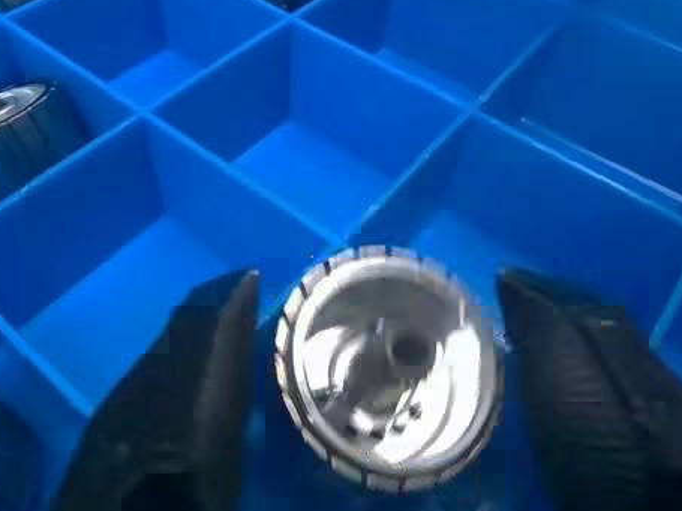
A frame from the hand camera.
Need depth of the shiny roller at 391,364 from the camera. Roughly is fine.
97 mm.

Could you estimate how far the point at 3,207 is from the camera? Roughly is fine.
121 mm.

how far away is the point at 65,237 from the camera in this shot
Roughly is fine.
138 mm.

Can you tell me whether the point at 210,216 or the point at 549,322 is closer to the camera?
The point at 549,322.

